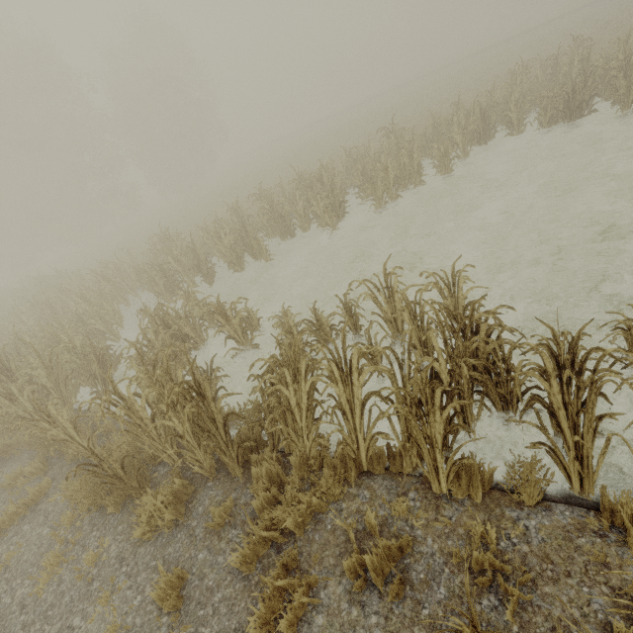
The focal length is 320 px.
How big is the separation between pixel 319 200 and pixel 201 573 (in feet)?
33.6

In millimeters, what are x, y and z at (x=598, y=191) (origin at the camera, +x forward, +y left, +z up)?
(7754, -6918, 3065)

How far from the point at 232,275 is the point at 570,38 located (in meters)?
25.7

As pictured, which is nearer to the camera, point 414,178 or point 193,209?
point 414,178

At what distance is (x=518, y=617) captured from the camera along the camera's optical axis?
238 cm

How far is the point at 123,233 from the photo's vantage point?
31.4 metres

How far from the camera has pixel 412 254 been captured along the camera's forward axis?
8.82m

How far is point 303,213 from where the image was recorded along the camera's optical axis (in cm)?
1166

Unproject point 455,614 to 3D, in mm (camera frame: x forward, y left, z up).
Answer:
(2525, -1109, -2379)

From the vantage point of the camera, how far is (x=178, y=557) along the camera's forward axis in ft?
12.4

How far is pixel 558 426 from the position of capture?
10.2ft

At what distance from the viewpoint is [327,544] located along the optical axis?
327cm

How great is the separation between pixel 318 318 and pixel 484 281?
12.2 ft

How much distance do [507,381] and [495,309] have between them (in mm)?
850

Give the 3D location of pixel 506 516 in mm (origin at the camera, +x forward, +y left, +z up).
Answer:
(2936, -1766, -1858)

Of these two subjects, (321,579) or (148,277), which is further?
(148,277)

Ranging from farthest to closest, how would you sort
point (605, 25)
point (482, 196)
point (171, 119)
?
point (171, 119), point (605, 25), point (482, 196)

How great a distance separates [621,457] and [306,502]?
356 centimetres

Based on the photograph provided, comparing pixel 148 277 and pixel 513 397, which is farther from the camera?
pixel 148 277

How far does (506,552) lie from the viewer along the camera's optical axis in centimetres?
271

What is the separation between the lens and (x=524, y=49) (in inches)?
912

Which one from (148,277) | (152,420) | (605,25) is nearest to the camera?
(152,420)
